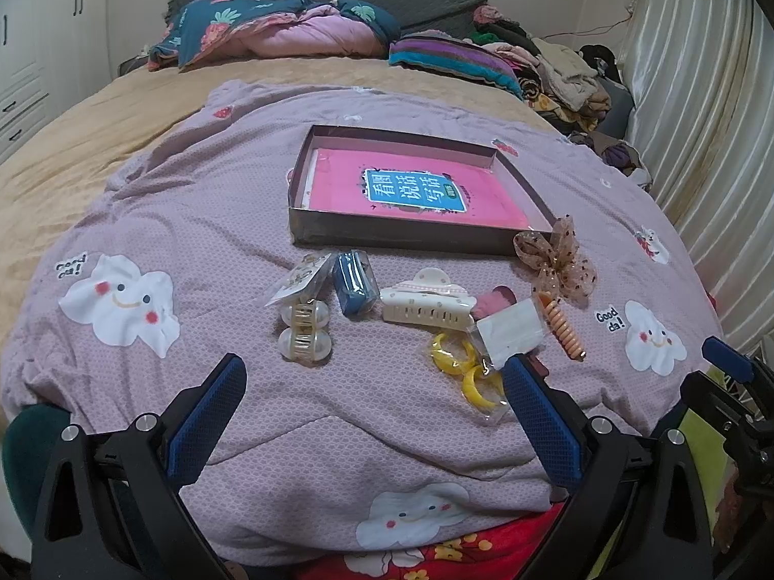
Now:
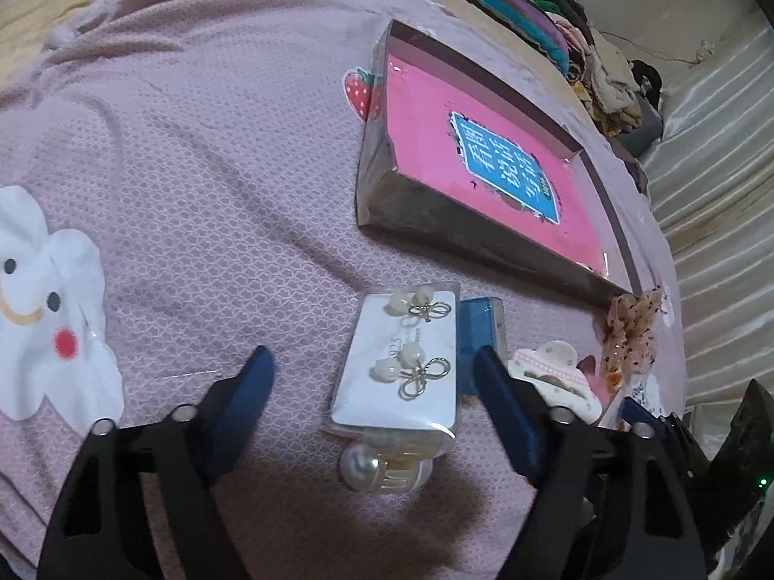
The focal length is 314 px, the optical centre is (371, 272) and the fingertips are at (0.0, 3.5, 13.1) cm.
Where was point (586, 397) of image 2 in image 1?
[458, 297]
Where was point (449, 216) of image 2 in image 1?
[326, 222]
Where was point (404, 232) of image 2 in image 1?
[316, 240]
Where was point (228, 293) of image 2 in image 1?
[228, 278]
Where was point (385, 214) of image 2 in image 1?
[298, 232]
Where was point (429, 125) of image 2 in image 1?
[342, 184]
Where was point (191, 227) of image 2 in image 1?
[210, 256]
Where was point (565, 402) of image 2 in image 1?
[432, 300]
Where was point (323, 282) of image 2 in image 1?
[272, 269]
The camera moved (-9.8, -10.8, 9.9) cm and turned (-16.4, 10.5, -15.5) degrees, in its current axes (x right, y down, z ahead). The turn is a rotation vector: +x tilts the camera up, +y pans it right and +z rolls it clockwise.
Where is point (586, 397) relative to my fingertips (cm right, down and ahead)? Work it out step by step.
Match in image 1: (458, 297)
Lens distortion: too large to triangulate
Depth ≈ 13.9 cm
Right of the camera ≈ 12.4 cm
Down from the camera ≈ 7.2 cm
From the fingertips = (right, down, depth) - fingertips = (12.4, 7.2, 13.9) - (0.0, 3.5, 13.1) = (12.4, 3.7, 0.8) cm
Between the fingers? no
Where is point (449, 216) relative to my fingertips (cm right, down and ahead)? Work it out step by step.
Match in image 1: (326, 222)
Lens distortion: small
Without the rotation = (326, 222) rotated by (16.4, -10.5, 15.5) degrees = (288, 98)
Shift in x = 288 - 449 = -161 px
Pixels from centre = 288 - 371 = -83 px
Depth = (focal length * move right - pixels from centre * move ahead) / shift = (314 * (-9.8) - (-83) * 9.9) / (-161) = (-3077.2 - (-821.7)) / (-161) = -2255.5 / (-161) = 14.0 cm
Right of the camera ≈ 3.6 cm
Down from the camera ≈ -2.6 cm
From the fingertips = (right, down, depth) - fingertips = (3.6, -2.6, 14.0) - (0.0, 3.5, 13.1) = (3.6, -6.1, 0.9) cm
Between the fingers? no
